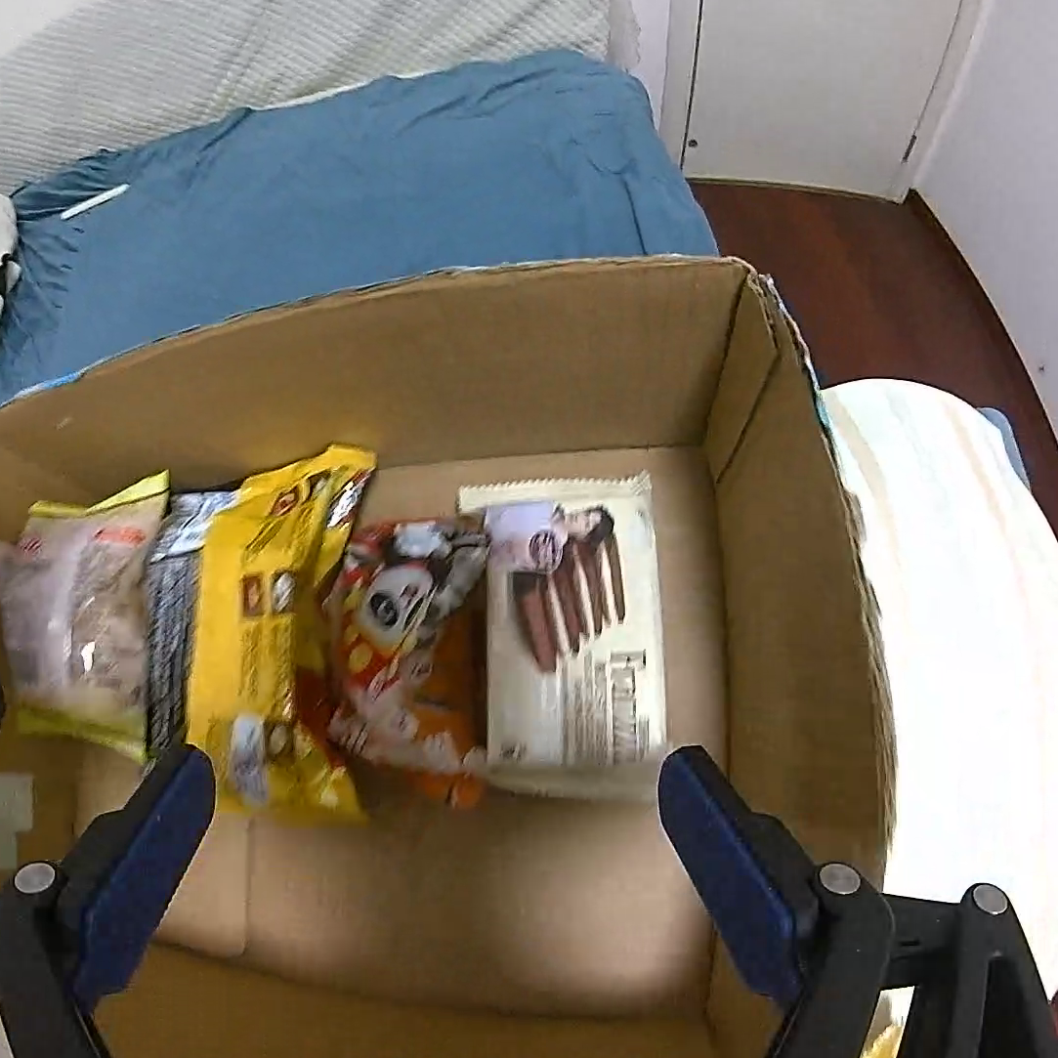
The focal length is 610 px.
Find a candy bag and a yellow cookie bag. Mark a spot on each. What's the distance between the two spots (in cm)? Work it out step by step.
Candy bag: at (402, 655), depth ~ 22.5 cm
Yellow cookie bag: at (256, 704), depth ~ 22.0 cm
Difference across the image ~ 5.9 cm
Depth difference = 22.5 - 22.0 = 0.5 cm
Distance = sqrt(difference across the image**2 + depth difference**2) = sqrt(5.9**2 + 0.5**2) = 5.9 cm
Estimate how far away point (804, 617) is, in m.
0.152
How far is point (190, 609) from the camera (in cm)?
24.3
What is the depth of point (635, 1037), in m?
0.171
